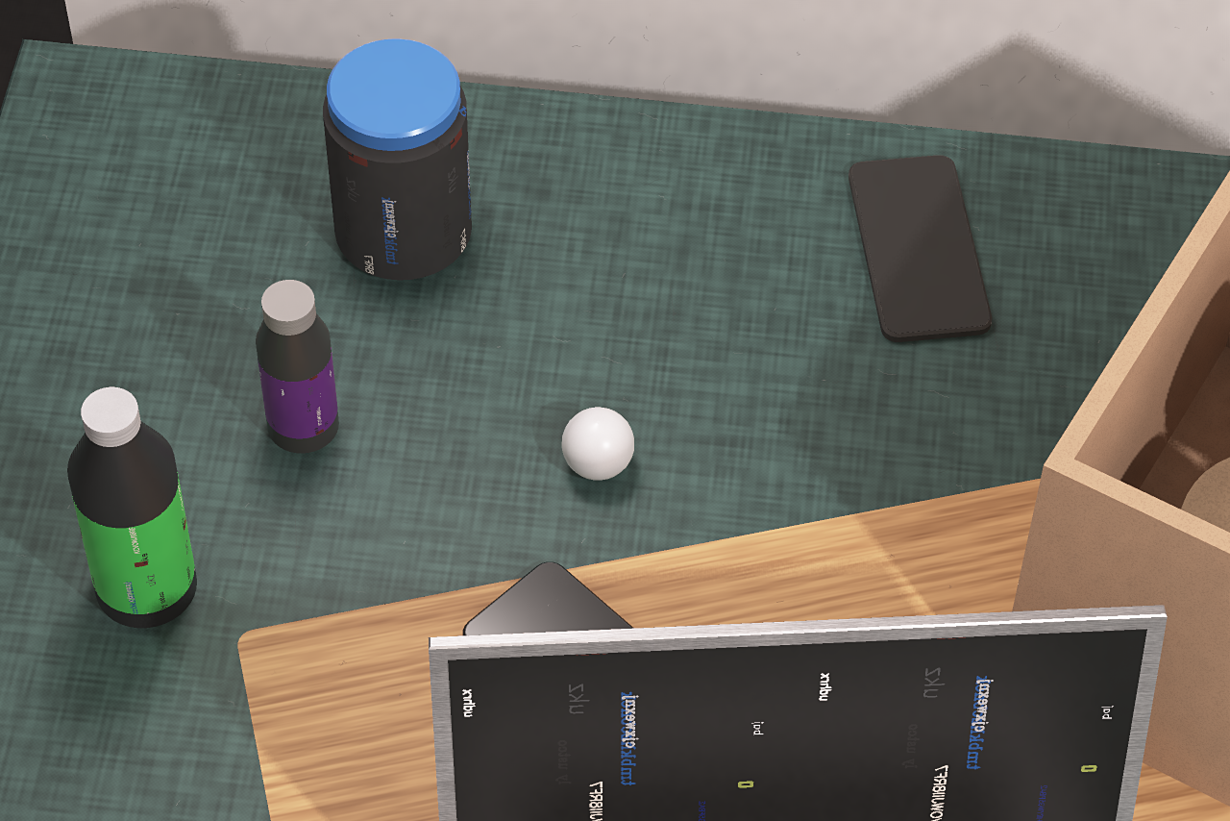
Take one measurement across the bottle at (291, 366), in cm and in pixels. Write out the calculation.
Physical span ≈ 4.1 cm
Edge pixels: (260, 371), (331, 361)
Span in the image = √((331 - 260)² + (371 - 361)²) = 72 px
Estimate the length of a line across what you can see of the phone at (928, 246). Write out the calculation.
Physical span ≈ 6.9 cm
Edge pixels: (865, 260), (972, 237)
Span in the image = √((972 - 865)² + (260 - 237)²) = 109 px
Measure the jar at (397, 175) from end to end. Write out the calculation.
Physical span ≈ 15.1 cm
Edge pixels: (391, 40), (402, 279)
Span in the image = √((402 - 391)² + (279 - 40)²) = 239 px
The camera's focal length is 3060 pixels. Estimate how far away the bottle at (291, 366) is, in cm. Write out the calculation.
Distance = focal length · physical span / span in the image = 3060 · 4.1 / 72 = 174.2 cm
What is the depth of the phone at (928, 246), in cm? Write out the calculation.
Distance = focal length · physical span / span in the image = 3060 · 6.9 / 109 = 193.7 cm
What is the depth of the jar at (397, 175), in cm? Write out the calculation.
Distance = focal length · physical span / span in the image = 3060 · 15.1 / 239 = 193.3 cm
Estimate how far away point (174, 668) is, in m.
1.728
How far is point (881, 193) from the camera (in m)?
1.929
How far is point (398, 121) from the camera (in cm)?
179.0
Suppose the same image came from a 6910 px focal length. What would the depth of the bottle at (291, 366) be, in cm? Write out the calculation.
Distance = focal length · physical span / span in the image = 6910 · 4.1 / 72 = 393.5 cm
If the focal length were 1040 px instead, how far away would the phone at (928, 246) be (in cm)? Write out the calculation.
Distance = focal length · physical span / span in the image = 1040 · 6.9 / 109 = 65.8 cm
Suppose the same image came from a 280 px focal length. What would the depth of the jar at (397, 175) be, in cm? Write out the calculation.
Distance = focal length · physical span / span in the image = 280 · 15.1 / 239 = 17.7 cm
